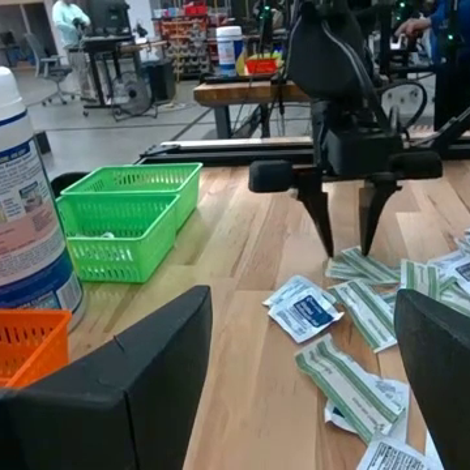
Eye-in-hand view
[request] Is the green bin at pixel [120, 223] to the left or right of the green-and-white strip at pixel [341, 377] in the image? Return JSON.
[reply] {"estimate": "left"}
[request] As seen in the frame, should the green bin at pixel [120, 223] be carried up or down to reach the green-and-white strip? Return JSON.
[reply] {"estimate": "down"}
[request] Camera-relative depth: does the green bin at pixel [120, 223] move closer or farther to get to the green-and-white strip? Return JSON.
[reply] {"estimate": "closer"}
